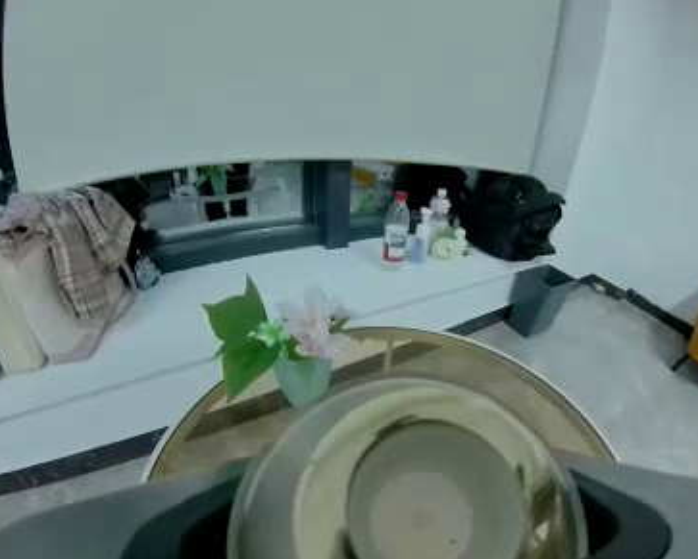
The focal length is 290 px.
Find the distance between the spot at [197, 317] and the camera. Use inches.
26.6 inches

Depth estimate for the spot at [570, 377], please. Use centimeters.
92.9 centimeters

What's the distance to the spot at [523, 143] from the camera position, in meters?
1.049 meters

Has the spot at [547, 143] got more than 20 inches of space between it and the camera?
yes

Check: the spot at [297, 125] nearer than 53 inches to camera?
yes

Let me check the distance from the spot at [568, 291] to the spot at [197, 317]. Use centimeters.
141.7 centimeters

